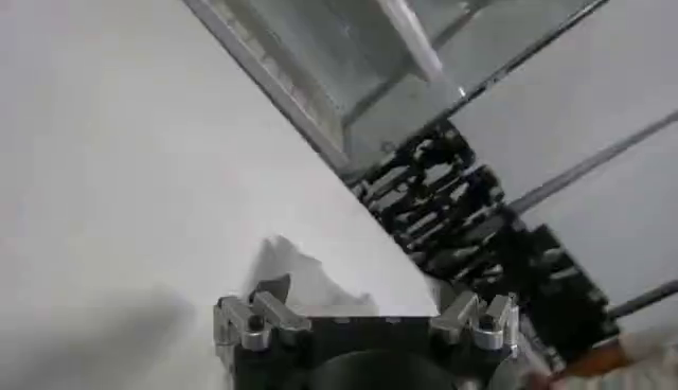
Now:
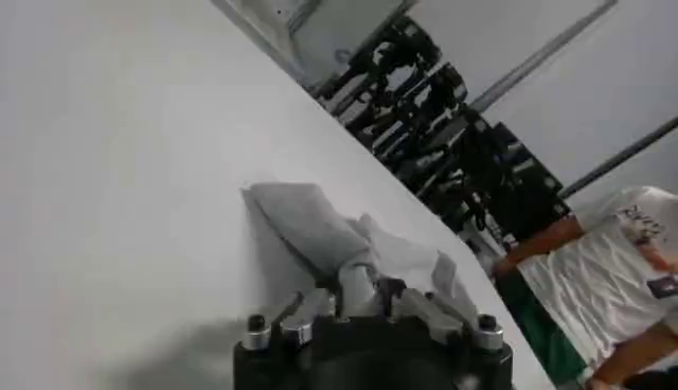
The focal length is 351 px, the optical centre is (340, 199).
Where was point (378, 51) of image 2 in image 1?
[420, 147]
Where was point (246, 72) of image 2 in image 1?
[290, 164]
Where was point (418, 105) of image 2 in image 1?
[455, 200]
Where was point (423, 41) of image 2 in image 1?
[461, 144]
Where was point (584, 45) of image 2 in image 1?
[633, 160]
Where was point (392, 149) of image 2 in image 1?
[426, 238]
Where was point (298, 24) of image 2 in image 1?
[352, 118]
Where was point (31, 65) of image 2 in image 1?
[149, 162]
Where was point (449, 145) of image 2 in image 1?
[485, 241]
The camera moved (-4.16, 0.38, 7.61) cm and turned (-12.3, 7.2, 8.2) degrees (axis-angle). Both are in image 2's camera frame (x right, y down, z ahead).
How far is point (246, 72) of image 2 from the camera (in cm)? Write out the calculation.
Match in image 1: (290, 164)
Lens distortion: small
Corrected for the turn = (290, 164) rotated by (12.3, -7.2, -8.2) degrees = (230, 95)
Parallax in y = 95 - 72 = 23 px
Pixels from centre = 95 - 199 = -104 px
Depth = (focal length * move down - pixels from centre * move ahead) / parallax = (351 * 0.38 - (-104) * 7.61) / 23 = (133.38 - (-791.44)) / 23 = 924.82 / 23 = 40.2 cm
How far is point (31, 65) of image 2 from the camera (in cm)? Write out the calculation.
Match in image 1: (149, 162)
Lens distortion: small
Corrected for the turn = (149, 162) rotated by (12.3, -7.2, -8.2) degrees = (68, 112)
Parallax in y = 112 - 65 = 47 px
Pixels from centre = 112 - 199 = -87 px
Depth = (focal length * move down - pixels from centre * move ahead) / parallax = (351 * 0.38 - (-87) * 7.61) / 47 = (133.38 - (-662.07)) / 47 = 795.45 / 47 = 16.9 cm
